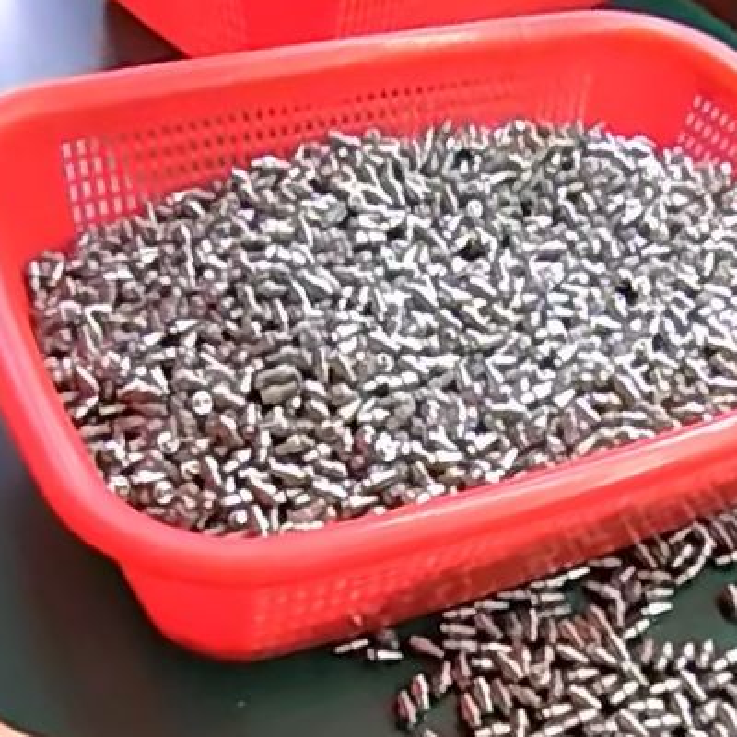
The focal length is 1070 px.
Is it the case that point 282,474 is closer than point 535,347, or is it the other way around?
point 282,474

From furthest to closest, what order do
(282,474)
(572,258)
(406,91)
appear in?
(406,91) → (572,258) → (282,474)

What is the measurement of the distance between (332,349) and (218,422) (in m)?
0.040

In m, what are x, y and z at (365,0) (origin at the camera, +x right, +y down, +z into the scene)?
(-0.001, -0.150, 0.456)

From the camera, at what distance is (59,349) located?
1.065ft

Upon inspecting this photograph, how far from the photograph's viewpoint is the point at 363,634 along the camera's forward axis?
11.34 inches

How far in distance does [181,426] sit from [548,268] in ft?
0.447

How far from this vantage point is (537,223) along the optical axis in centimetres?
38.9

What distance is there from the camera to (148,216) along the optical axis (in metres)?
0.363

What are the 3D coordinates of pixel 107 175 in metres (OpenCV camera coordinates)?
(-0.087, -0.063, 0.365)

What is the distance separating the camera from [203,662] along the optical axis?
28.7cm

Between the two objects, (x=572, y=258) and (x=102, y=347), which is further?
(x=572, y=258)

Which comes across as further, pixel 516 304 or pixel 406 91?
pixel 406 91

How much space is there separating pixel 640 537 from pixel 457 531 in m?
0.106

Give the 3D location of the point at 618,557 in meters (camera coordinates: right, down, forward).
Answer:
(0.075, 0.057, 0.316)

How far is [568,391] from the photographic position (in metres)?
0.309

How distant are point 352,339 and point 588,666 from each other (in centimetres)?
11.5

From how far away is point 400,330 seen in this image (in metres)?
0.322

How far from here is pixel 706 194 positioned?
0.392 meters

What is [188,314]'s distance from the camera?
32.9cm

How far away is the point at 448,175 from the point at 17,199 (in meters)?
0.147

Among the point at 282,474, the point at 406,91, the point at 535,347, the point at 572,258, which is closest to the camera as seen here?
the point at 282,474

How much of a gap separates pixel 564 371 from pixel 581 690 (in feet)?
0.302
